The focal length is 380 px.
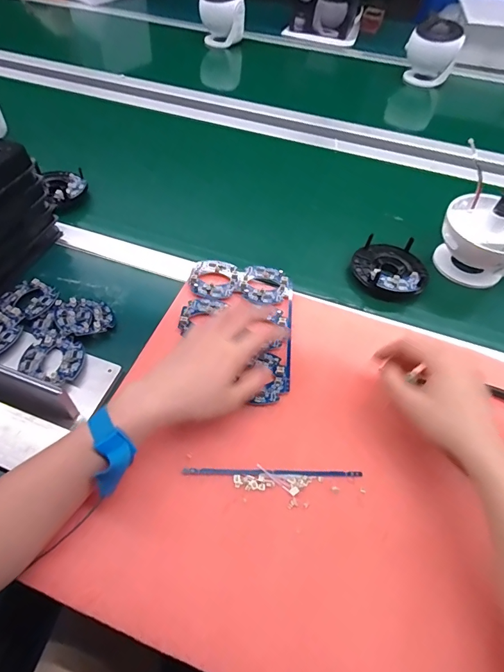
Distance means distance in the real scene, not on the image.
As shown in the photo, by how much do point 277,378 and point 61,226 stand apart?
1.279 ft

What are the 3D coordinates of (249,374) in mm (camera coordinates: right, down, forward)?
(-4, 38, 372)

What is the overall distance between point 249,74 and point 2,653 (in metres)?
1.441

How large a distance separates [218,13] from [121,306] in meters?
0.958

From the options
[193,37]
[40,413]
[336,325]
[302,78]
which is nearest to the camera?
[40,413]

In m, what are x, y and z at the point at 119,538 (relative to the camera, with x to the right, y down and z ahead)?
(-0.113, 0.172, 0.314)

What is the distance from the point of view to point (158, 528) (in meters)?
0.325

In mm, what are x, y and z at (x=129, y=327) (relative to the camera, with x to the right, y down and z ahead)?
(-154, -9, 469)

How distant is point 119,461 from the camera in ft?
0.968

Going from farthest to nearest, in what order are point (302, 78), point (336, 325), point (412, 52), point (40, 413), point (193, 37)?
point (193, 37)
point (302, 78)
point (412, 52)
point (336, 325)
point (40, 413)

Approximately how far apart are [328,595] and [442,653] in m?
0.084

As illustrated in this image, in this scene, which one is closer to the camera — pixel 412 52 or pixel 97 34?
pixel 412 52

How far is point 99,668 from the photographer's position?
44.0cm

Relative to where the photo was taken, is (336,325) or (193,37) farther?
(193,37)

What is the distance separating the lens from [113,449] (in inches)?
11.67

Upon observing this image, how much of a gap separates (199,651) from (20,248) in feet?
1.595

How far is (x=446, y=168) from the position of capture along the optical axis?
0.736 m

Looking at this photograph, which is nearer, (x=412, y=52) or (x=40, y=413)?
(x=40, y=413)

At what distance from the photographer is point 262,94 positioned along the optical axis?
47.51 inches

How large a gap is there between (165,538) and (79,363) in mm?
203

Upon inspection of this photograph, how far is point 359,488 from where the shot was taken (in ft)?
1.189

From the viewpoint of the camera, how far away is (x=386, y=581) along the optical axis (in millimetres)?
315

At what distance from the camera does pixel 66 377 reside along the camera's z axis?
1.296 ft
